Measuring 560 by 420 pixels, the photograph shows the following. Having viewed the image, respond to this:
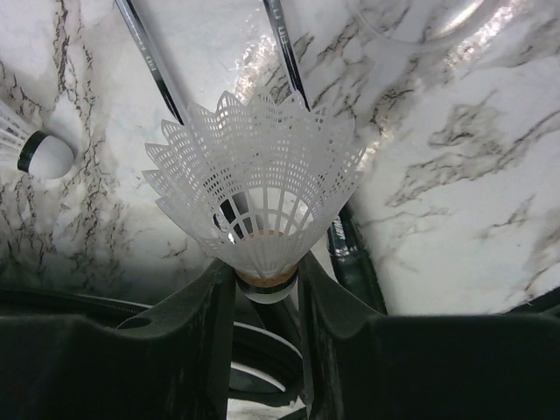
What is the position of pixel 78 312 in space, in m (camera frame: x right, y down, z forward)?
(-0.124, 0.061, 0.207)

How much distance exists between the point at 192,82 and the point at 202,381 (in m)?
0.153

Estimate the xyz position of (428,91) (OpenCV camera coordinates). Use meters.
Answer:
(0.069, -0.057, 0.162)

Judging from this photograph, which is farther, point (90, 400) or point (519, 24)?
point (519, 24)

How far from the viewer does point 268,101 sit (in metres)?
0.179

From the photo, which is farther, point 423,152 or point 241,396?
point 241,396

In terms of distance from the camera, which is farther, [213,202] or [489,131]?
[489,131]

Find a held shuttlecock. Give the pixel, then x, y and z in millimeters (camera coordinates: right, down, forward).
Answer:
[259, 200], at (-10, -5, 148)

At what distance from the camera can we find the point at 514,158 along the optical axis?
17.1 centimetres

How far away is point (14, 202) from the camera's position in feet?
0.834

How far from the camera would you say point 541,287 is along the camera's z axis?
0.686 feet

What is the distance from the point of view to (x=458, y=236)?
20.1 centimetres

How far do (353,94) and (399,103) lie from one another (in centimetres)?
2.3

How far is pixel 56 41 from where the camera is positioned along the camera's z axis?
0.182 m

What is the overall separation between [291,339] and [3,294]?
0.608 ft

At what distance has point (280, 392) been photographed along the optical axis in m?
0.216

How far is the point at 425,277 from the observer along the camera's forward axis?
0.221 metres

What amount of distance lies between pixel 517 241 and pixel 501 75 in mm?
96
